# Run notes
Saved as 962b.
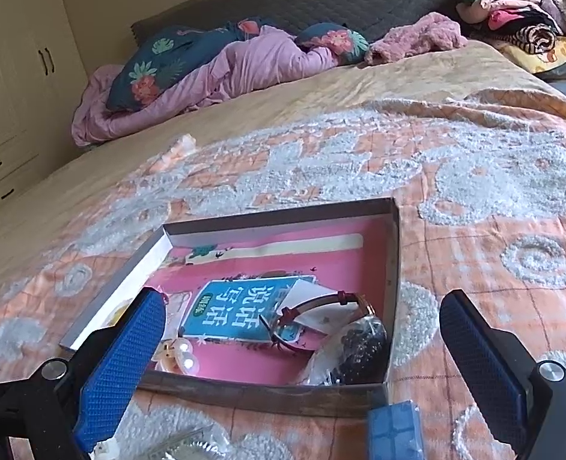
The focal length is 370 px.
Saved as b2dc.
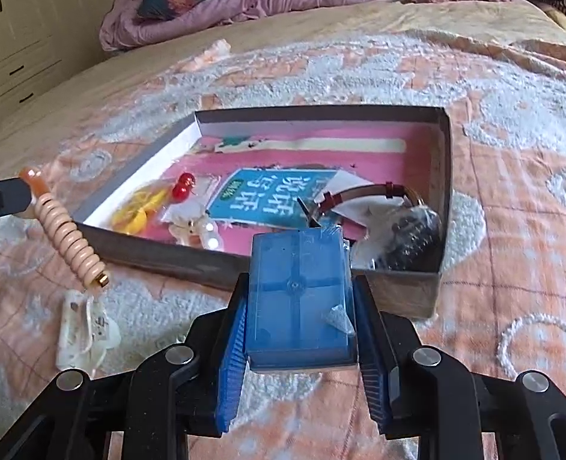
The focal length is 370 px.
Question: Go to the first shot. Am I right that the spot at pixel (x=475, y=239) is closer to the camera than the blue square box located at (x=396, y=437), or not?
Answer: no

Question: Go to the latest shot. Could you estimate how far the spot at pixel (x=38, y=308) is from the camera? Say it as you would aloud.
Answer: eleven inches

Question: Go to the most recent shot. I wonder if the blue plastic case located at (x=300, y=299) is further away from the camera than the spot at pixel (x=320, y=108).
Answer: no

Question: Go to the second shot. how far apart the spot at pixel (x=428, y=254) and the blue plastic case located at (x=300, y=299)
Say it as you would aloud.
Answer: five inches

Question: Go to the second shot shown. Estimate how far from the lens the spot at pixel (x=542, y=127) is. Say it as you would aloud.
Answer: thirteen inches

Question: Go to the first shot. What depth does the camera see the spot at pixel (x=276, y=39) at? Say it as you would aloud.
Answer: fifty-seven inches

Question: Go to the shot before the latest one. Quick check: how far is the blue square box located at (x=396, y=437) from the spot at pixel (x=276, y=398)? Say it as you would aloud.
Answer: three inches

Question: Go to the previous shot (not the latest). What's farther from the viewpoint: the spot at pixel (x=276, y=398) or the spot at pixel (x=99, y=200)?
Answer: the spot at pixel (x=99, y=200)

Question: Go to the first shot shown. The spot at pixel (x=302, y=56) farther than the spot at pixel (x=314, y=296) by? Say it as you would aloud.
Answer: forty-five inches

